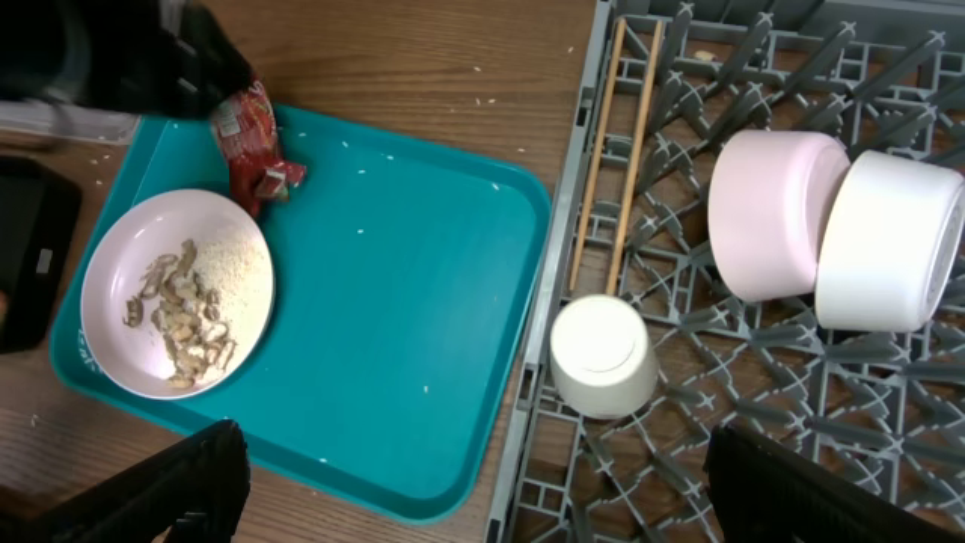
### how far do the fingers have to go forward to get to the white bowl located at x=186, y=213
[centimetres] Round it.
About 35 centimetres.

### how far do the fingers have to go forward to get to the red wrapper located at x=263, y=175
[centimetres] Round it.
About 35 centimetres.

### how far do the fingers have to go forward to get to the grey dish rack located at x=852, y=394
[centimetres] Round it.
About 22 centimetres.

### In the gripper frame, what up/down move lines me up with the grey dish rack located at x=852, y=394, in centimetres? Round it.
It's 16 centimetres down.

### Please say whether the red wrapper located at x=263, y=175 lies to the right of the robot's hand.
no

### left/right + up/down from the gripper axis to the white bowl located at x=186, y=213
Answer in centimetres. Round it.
It's 27 centimetres left and 7 centimetres down.

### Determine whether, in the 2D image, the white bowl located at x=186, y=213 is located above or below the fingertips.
The white bowl located at x=186, y=213 appears above the fingertips in the 2D image.

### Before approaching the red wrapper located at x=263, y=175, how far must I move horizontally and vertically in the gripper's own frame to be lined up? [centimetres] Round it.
You'd move 19 centimetres left and 3 centimetres down.

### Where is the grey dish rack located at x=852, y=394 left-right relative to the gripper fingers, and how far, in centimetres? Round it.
Maybe 28 centimetres right.

